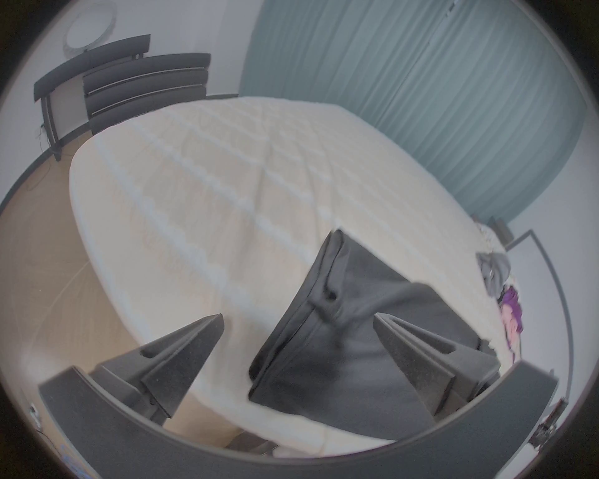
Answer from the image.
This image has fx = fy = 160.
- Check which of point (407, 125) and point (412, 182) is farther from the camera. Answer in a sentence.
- Point (407, 125) lies farther out.
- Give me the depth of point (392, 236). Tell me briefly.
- About 0.262 m.
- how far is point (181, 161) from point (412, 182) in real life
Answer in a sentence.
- My estimate is 0.691 m.
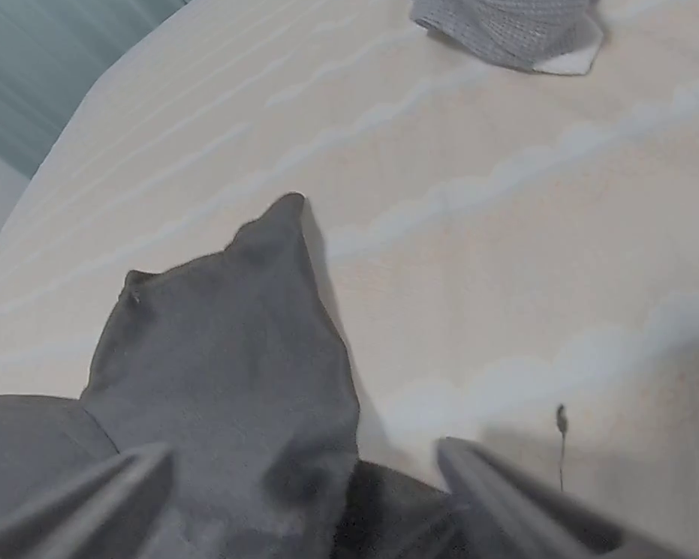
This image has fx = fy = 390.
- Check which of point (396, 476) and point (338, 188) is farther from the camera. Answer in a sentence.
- Point (338, 188) lies farther out.
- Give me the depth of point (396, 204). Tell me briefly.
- About 0.170 m.
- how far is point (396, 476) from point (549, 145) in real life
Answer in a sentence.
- My estimate is 0.135 m.
